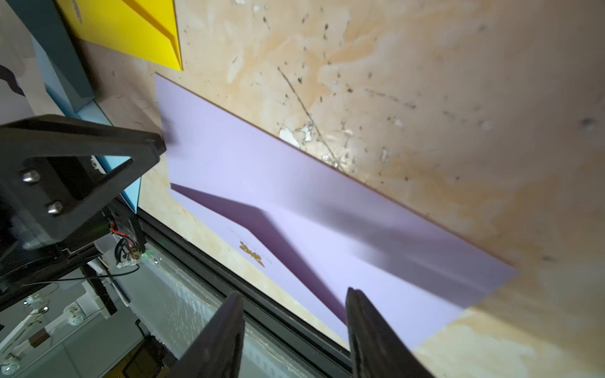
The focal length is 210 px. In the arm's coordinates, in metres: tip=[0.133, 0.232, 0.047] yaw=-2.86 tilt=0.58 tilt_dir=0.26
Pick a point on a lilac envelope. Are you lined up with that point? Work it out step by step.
Lilac envelope: pixel (343, 238)
Where the gripper would land: (332, 249)
Gap right in the image ≈ 0.005 m
Gap up in the image ≈ 0.010 m
Image right, in the arm's axes = (cos(yaw), sin(yaw)) = (cos(-2.86), sin(-2.86)) = (-0.961, -0.278)
Image up, in the arm's axes = (-sin(yaw), cos(yaw)) = (0.278, -0.961)
Move = gap right · image right + gap up · image up = 0.005 · (-0.961, -0.278) + 0.010 · (0.278, -0.961) = (-0.002, -0.011) m
Target = tip + move = (0.133, 0.232) + (-0.002, -0.011) = (0.131, 0.221) m
Distance to move = √((-0.002)² + (-0.011)²) = 0.011 m
Lined up (within 0.02 m)? 0.011 < 0.02, so yes
